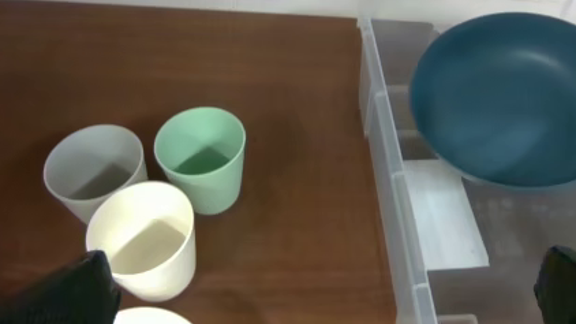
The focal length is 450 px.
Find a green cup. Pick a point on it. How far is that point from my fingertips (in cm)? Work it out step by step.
Where the fingertips would meet: at (326, 272), depth: about 9.5 cm
Green cup: at (201, 136), depth: about 42.3 cm
Forward = object depth - fingertip depth = 42.3 - 9.5 = 32.8 cm
Right of the fingertips: about -12.3 cm
Down from the fingertips: about -1.4 cm
Straight-line distance = sqrt(forward^2 + right^2 + down^2) = sqrt(32.8^2 + (-12.3)^2 + (-1.4)^2) = 35.1 cm
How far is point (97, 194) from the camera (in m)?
0.410
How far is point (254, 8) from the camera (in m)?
0.648
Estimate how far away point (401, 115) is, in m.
0.536
